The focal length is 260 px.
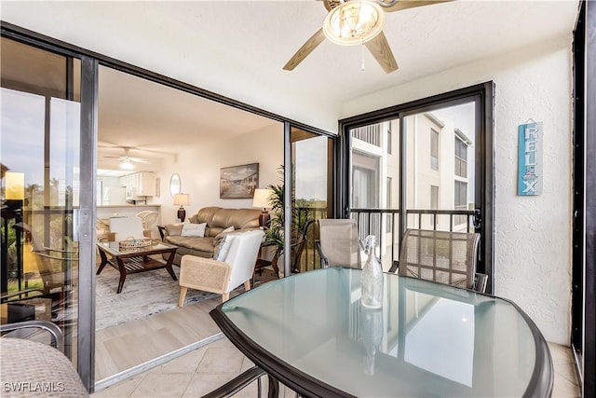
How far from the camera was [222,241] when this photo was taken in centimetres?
277

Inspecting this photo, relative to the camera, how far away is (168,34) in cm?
199

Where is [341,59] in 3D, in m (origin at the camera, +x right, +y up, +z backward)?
(0.41, 1.33, -2.44)

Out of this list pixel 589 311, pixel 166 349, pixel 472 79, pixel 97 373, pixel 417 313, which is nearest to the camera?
pixel 417 313

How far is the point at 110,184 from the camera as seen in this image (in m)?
9.74

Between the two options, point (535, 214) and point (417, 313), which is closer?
point (417, 313)

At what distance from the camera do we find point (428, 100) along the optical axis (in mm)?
2781

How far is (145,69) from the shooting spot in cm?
185

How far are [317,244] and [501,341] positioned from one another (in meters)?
1.83

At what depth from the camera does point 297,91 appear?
3.09 meters

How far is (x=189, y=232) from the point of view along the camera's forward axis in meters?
5.08

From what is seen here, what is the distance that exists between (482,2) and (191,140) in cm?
562

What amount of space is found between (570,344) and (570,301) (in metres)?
0.35

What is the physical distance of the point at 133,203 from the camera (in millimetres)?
8609

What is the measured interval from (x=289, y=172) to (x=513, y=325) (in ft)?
7.60

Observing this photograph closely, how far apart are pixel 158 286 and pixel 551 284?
4208 millimetres

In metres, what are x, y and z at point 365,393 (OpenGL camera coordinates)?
(0.19, -0.54, -0.71)

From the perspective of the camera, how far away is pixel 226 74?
2373 millimetres

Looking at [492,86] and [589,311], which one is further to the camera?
[492,86]

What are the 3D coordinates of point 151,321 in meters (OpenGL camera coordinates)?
(-1.42, -1.18, -2.48)

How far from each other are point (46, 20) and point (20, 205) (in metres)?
1.08

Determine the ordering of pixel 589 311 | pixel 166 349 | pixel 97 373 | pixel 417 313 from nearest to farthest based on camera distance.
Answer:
1. pixel 417 313
2. pixel 589 311
3. pixel 97 373
4. pixel 166 349

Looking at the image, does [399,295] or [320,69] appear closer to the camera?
[399,295]
